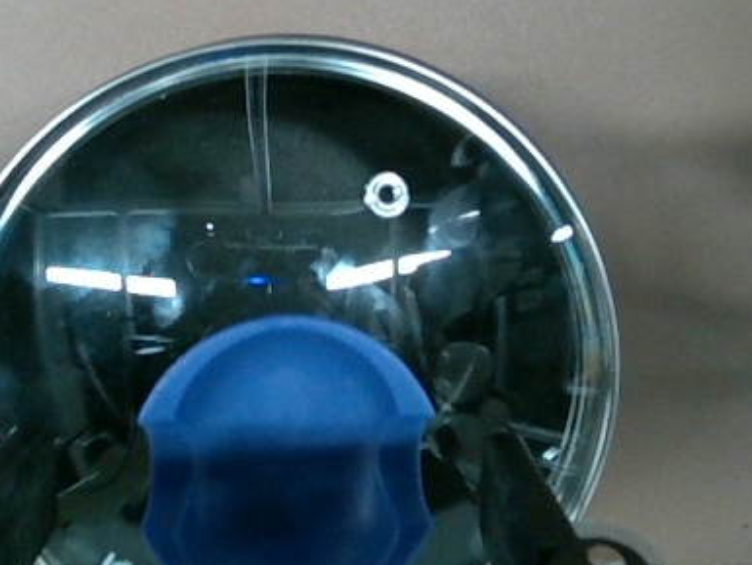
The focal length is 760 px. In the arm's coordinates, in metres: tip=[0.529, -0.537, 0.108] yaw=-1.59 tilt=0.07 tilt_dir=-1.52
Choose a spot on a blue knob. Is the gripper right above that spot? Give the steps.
Blue knob: pixel (286, 511)
Where the gripper would land: (269, 478)
Gap right in the picture ≈ 0.004 m
Gap up in the picture ≈ 0.001 m
Picture right, in the arm's axes = (cos(yaw), sin(yaw)) = (cos(-1.59), sin(-1.59)) = (-0.019, -1.000)
Picture up, in the arm's axes = (-sin(yaw), cos(yaw)) = (1.000, -0.019)
Move = gap right · picture right + gap up · picture up = 0.004 · (-0.019, -1.000) + 0.001 · (1.000, -0.019) = (0.001, -0.004) m
New position = tip + move = (0.529, -0.537) + (0.001, -0.004) = (0.530, -0.541) m
Distance to move = √(0.001² + (-0.004)²) = 0.004 m
Lined up (within 0.02 m)? 0.004 < 0.02, so yes
